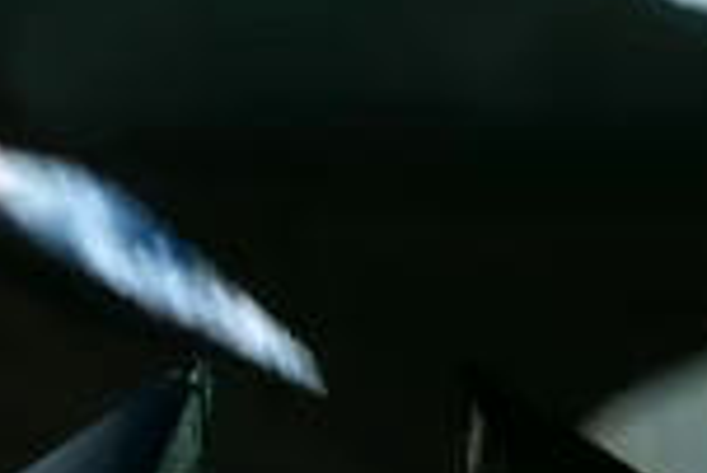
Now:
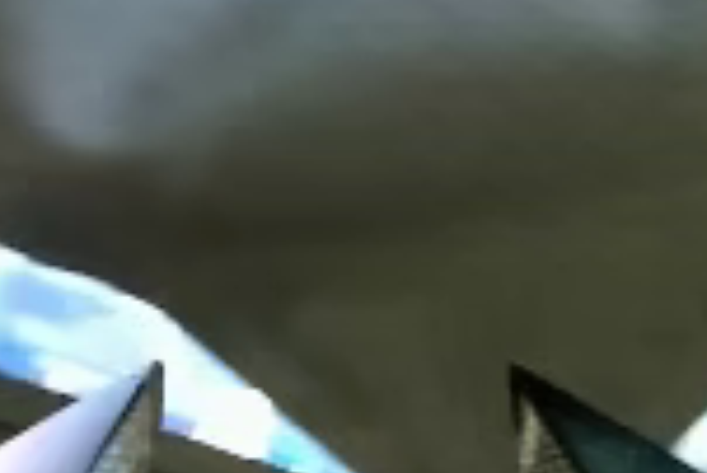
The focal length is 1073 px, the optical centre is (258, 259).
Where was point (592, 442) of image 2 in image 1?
on the gripper
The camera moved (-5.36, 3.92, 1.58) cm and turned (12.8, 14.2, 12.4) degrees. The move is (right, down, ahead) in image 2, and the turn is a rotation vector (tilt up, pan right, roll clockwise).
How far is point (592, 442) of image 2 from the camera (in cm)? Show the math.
Match in image 1: it moves with the camera, so can't triangulate
Depth by eye ≈ 15.3 cm
